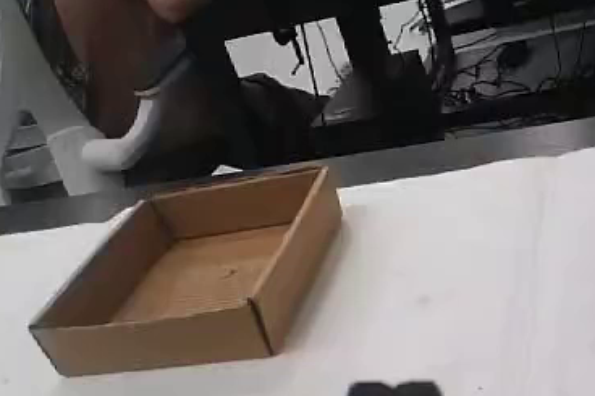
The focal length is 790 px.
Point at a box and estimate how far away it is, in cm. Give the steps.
Position in the image: (204, 275)
Edges: (56, 297), (321, 257)
Span in pixels = √((321 - 56)² + (297 - 257)²) = 268 px
True span ≈ 16.5 cm
Distance = focal length · true span / span in pixels = 790 · 16.5 / 268 = 48.6 cm
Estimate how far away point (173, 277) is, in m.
0.544
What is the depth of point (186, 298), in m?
0.514
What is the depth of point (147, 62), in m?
1.532
